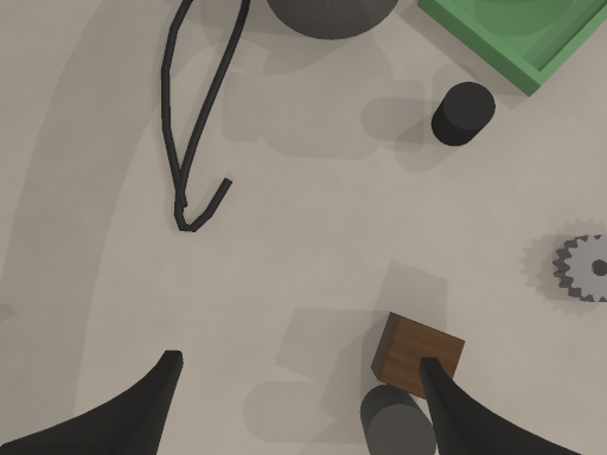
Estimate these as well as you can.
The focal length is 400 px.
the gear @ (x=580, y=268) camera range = 250 mm.
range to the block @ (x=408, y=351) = 226 mm.
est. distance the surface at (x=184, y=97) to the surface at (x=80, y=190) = 101 mm.
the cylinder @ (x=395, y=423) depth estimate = 215 mm.
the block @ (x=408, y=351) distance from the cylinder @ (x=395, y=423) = 38 mm.
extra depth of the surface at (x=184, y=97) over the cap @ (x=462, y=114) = 45 mm.
